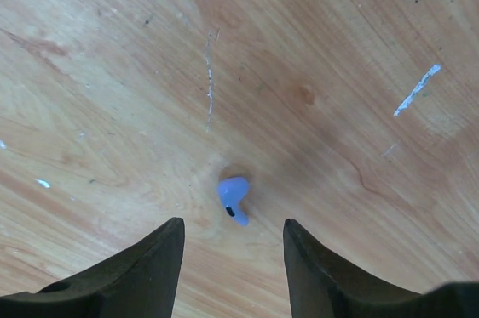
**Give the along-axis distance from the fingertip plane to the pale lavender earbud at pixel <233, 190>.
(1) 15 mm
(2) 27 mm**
(2) 27 mm

